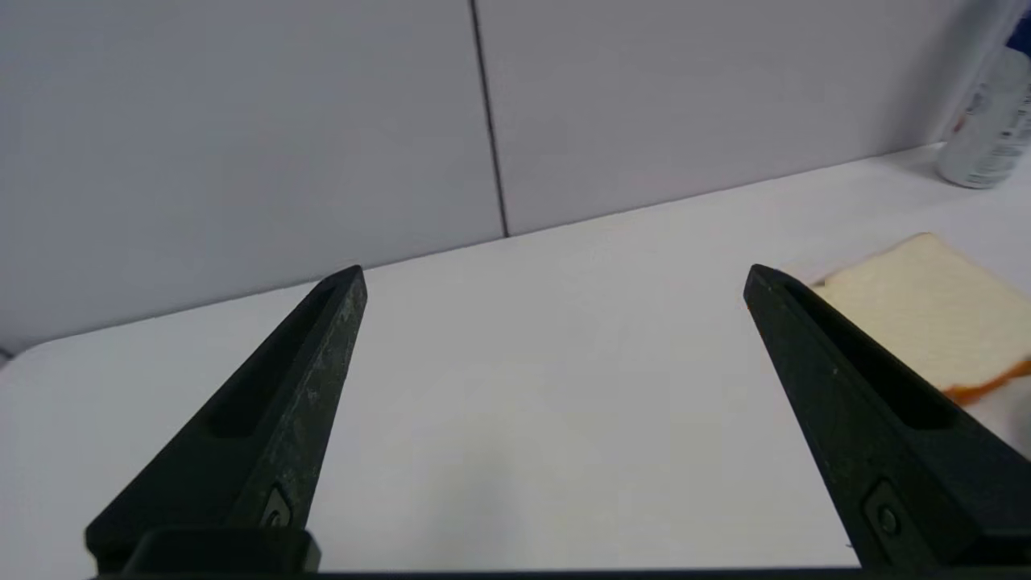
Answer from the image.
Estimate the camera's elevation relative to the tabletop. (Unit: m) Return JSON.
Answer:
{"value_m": 0.284}
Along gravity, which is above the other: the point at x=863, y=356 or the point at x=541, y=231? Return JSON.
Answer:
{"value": "point at x=863, y=356"}
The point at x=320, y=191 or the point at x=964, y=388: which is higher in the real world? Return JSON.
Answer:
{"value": "point at x=320, y=191"}
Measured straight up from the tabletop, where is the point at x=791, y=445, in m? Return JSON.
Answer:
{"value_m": 0.000}
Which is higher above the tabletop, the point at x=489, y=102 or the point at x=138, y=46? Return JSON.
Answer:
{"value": "point at x=138, y=46"}
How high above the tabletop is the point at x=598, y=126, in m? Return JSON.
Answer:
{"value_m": 0.085}
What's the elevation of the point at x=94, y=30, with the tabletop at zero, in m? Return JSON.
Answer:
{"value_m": 0.209}
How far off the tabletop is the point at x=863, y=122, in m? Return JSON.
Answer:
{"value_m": 0.037}
